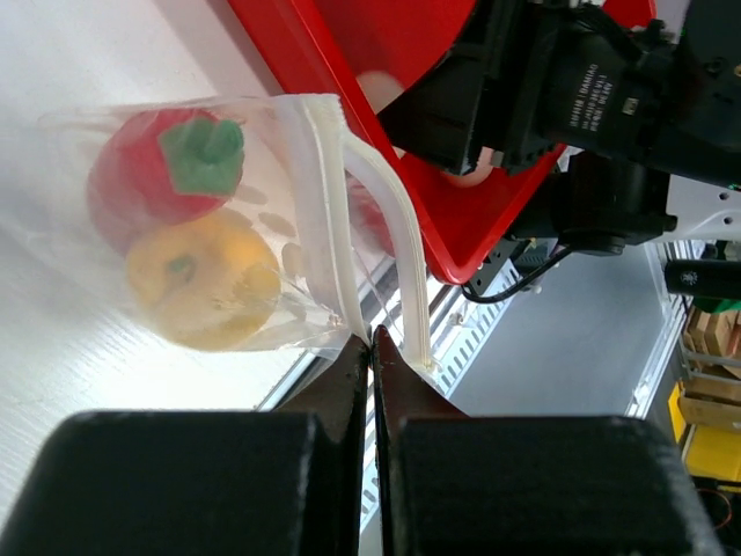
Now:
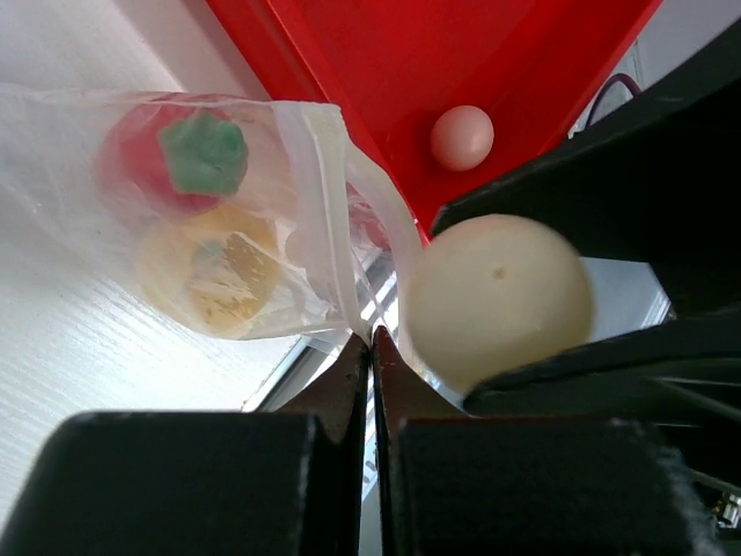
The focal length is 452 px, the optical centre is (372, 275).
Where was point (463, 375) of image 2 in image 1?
moved
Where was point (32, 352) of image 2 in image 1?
[63, 341]
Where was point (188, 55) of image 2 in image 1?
[215, 85]
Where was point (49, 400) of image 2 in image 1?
[74, 389]
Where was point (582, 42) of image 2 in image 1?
hidden
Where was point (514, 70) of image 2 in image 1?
hidden
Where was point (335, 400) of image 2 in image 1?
on the gripper
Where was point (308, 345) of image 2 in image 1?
[316, 355]
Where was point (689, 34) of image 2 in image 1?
hidden
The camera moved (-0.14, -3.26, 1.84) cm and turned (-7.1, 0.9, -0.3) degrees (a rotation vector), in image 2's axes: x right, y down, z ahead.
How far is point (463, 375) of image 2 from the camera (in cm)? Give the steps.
Match in image 1: it moved, so can't triangulate
Estimated depth ≈ 10.4 cm
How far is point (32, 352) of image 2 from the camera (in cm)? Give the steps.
Match in image 1: (63, 341)
Lens distortion: small
Without the rotation = (63, 341) rotated by (7.1, -0.9, 0.3) degrees = (55, 283)
Parallax in y = 283 - 352 = -69 px
Pixels from centre = 283 - 275 = 8 px
Depth = (focal length · move down - pixels from centre · move ahead) / parallax = (452 · (-3.26) - 8 · 1.84) / (-69) = (-1473.52 - 14.72) / (-69) = -1488.24 / (-69) = 21.6 cm
